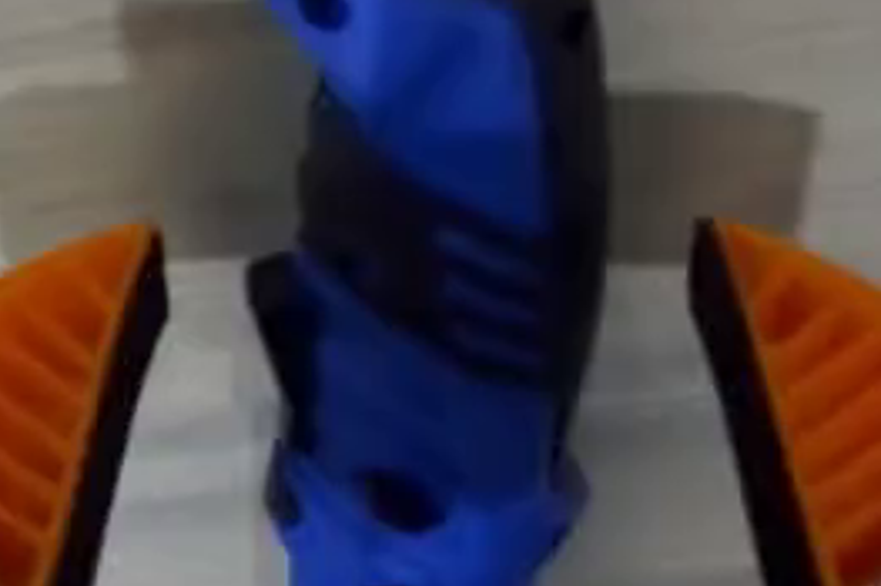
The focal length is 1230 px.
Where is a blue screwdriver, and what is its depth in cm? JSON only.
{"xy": [430, 359], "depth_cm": 18.4}
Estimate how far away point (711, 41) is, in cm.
19.9
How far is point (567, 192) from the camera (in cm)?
17.3
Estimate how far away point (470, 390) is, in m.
0.187
